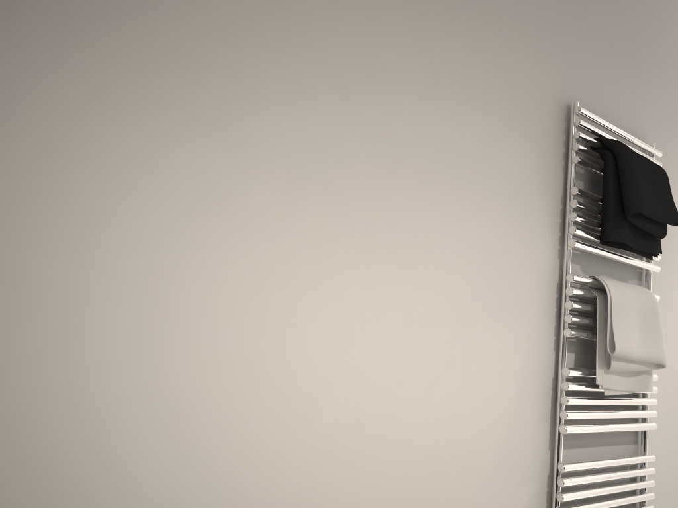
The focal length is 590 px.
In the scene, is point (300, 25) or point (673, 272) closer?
point (300, 25)

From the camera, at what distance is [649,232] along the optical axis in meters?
1.62

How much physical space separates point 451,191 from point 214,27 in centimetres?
61

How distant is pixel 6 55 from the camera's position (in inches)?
30.4

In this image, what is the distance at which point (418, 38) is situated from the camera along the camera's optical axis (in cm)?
125

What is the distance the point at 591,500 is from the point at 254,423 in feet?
3.54

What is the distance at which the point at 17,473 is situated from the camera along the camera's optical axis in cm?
75

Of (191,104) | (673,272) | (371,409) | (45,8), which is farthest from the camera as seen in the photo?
(673,272)

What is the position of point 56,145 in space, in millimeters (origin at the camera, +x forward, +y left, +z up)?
(803, 386, 123)

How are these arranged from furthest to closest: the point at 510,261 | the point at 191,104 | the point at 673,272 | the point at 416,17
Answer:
the point at 673,272 > the point at 510,261 > the point at 416,17 > the point at 191,104

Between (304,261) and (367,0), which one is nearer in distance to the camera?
(304,261)

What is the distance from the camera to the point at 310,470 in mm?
1023

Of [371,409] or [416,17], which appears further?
[416,17]

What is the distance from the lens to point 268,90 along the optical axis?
102cm

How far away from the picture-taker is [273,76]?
1023 mm

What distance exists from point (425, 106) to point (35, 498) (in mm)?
978

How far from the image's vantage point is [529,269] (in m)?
1.45

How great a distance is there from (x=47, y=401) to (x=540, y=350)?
3.67ft

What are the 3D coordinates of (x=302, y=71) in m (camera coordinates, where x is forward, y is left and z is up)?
(1.06, 0.07, 0.30)

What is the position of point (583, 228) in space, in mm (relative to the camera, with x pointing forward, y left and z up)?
(1609, -671, 17)

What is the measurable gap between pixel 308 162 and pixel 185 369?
0.41 m

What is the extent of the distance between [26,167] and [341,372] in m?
0.62

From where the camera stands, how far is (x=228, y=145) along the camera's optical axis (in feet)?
3.16
